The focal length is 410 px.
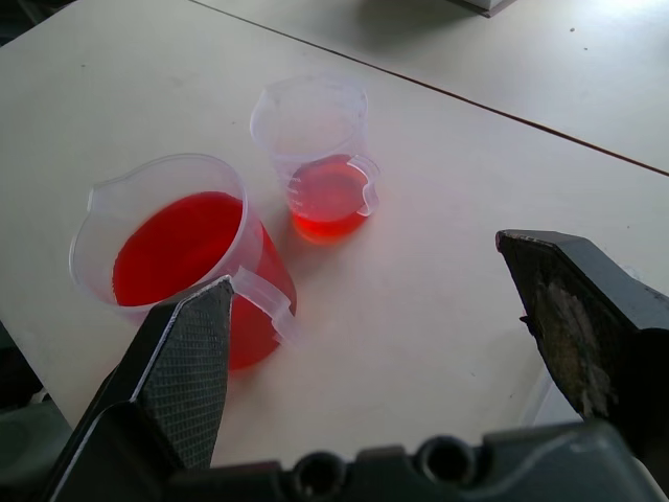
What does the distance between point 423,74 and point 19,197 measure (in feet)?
1.194

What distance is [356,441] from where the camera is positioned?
20.7 cm

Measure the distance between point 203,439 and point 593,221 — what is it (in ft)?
0.833

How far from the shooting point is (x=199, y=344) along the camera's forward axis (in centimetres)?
8.0

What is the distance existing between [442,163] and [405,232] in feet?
0.207

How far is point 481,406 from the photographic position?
0.206 m

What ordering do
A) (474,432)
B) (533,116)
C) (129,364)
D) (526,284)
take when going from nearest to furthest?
(129,364), (526,284), (474,432), (533,116)

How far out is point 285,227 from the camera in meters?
0.286

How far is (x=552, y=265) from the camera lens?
0.257 feet

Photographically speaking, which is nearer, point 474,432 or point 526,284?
point 526,284

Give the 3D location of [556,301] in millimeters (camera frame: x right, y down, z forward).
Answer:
(43, 10, 78)

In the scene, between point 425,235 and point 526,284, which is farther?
point 425,235

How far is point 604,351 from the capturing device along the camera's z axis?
65mm

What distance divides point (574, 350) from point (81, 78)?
0.523 metres

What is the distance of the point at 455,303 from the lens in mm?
238

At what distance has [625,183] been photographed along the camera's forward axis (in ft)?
0.833

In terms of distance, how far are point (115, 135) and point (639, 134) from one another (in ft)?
1.371

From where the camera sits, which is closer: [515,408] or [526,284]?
[526,284]

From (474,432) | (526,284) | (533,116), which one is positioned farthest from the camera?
(533,116)

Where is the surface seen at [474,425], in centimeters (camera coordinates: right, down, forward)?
(7.1, 8.6, 20.2)

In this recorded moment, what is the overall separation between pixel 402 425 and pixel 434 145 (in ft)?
0.629

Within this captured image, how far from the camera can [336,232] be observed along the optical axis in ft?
0.887

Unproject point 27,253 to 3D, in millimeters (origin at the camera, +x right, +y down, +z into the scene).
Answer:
(-238, 3, 323)
